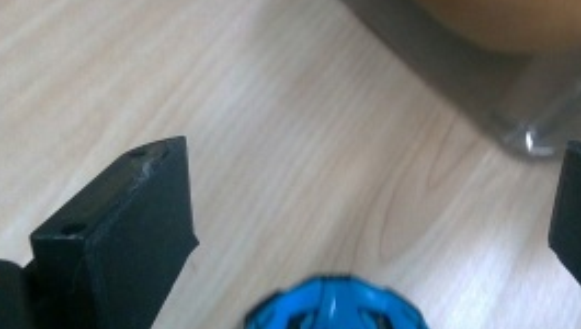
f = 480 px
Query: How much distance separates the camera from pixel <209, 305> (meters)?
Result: 0.189 m
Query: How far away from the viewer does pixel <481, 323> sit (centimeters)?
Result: 18.5 cm
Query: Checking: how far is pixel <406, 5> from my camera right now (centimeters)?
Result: 24.8 cm
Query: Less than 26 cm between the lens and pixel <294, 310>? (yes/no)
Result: yes
